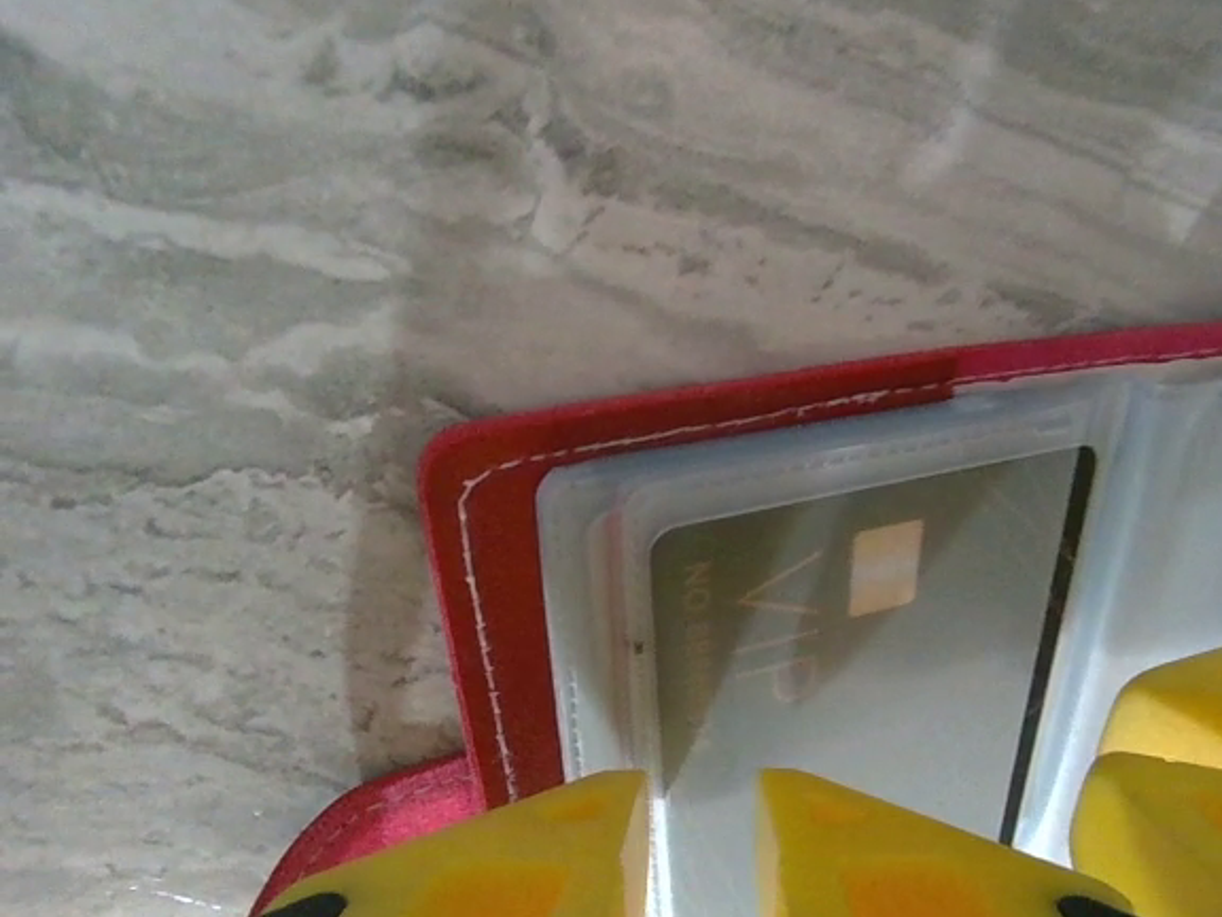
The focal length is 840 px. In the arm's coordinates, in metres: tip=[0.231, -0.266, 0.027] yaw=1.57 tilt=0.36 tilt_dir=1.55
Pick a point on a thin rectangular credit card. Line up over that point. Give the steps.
Thin rectangular credit card: at (849, 650)
Where the gripper would land: (685, 783)
Error right in the image: about 0.021 m
Error up in the image: about 0.014 m
Image right, in the arm's axes = (cos(yaw), sin(yaw)) = (cos(1.57), sin(1.57)) = (0.001, 1.000)
Image up, in the arm's axes = (-sin(yaw), cos(yaw)) = (-1.000, 0.001)
Move = error right * image right + error up * image up = 0.021 * (0.001, 1.000) + 0.014 * (-1.000, 0.001) = (-0.014, 0.021) m
New position = tip + move = (0.231, -0.266) + (-0.014, 0.021) = (0.217, -0.245) m
Length of the move = sqrt((-0.014)^2 + 0.021^2) = 0.025 m
Lined up before moving (within 0.02 m)? 0.025 >= 0.02, so no
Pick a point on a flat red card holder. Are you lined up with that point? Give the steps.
Flat red card holder: at (495, 565)
Where the gripper would land: (685, 783)
Error right in the image: about -0.018 m
Error up in the image: about 0.031 m
Image right, in the arm's axes = (cos(yaw), sin(yaw)) = (cos(1.57), sin(1.57)) = (0.001, 1.000)
Image up, in the arm's axes = (-sin(yaw), cos(yaw)) = (-1.000, 0.001)
Move = error right * image right + error up * image up = -0.018 * (0.001, 1.000) + 0.031 * (-1.000, 0.001) = (-0.031, -0.018) m
New position = tip + move = (0.231, -0.266) + (-0.031, -0.018) = (0.200, -0.284) m
Length of the move = sqrt((-0.031)^2 + (-0.018)^2) = 0.036 m
Lined up (within 0.02 m)? 0.036 >= 0.02, so no
